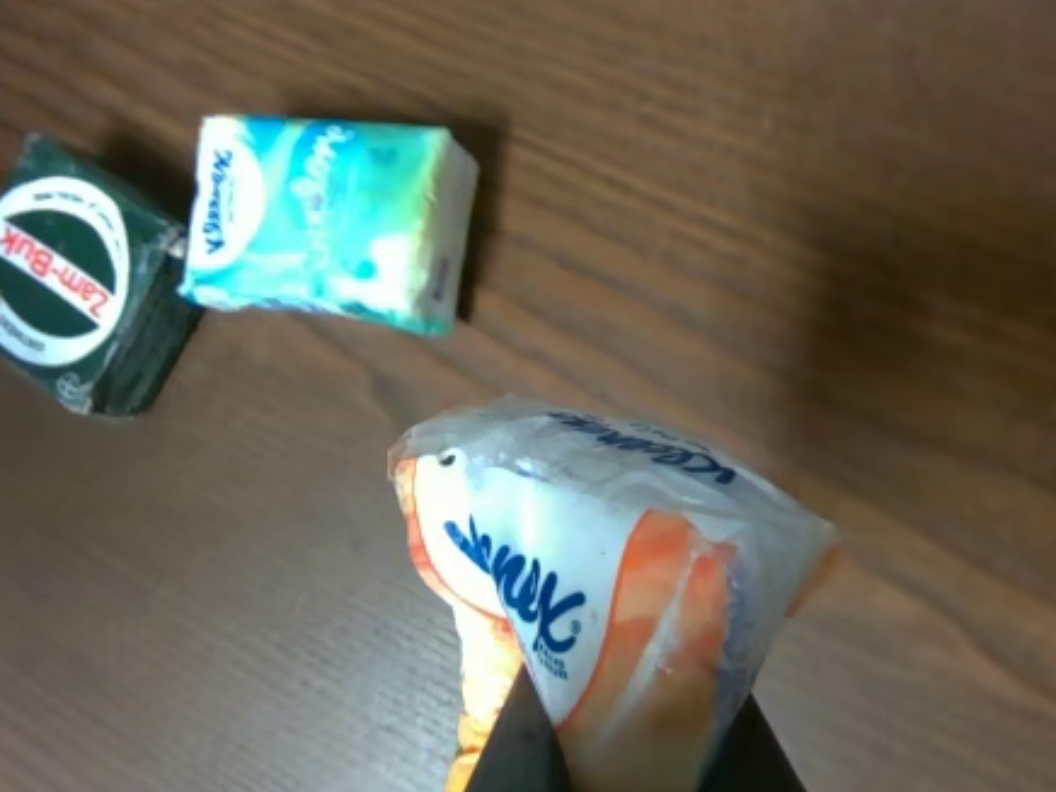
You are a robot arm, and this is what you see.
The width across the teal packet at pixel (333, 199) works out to 5.0 cm.
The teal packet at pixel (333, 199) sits 20.4 cm from the camera.
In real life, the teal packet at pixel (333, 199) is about 7.5 cm long.
